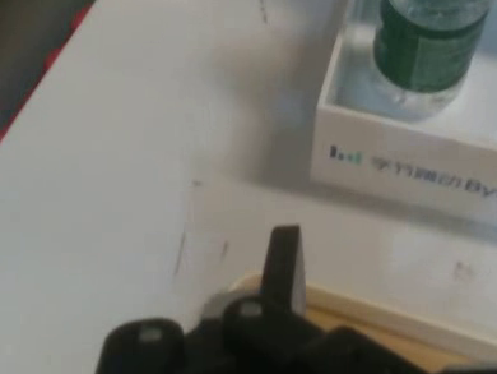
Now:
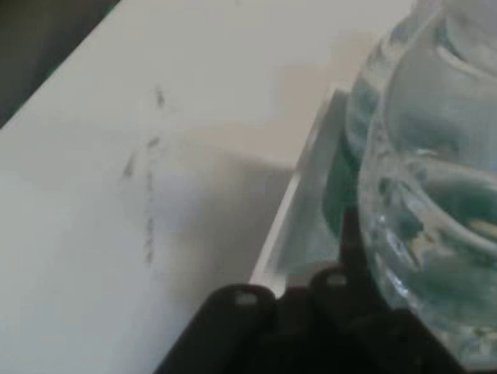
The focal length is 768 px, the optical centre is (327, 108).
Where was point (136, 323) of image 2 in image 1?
[265, 60]
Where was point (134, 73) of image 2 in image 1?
out of view
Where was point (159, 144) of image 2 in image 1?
out of view
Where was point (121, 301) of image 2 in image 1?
[251, 47]
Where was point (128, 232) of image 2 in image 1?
[246, 3]
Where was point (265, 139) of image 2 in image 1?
out of view
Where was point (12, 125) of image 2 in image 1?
out of view
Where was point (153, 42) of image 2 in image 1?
out of view
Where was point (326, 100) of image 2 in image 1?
out of view
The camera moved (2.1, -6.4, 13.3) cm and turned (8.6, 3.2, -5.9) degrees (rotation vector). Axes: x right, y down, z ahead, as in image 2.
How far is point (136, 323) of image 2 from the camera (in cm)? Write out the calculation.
In image 1: (265, 60)
Lens distortion: small
Corrected for the turn = (265, 60) rotated by (-8.6, -3.2, 5.9) degrees = (221, 167)
Shift in y = 167 - 323 = -156 px
Pixels from centre = 167 - 108 = 59 px
Depth = (focal length * move down - pixels from centre * move ahead) / shift = (768 * (-6.4) - 59 * 13.3) / (-156) = (-4915.2 - 784.7) / (-156) = -5699.9 / (-156) = 36.5 cm
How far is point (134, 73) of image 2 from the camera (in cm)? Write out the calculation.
In image 1: out of view, so can't triangulate
Estimated depth ≈ 47.4 cm
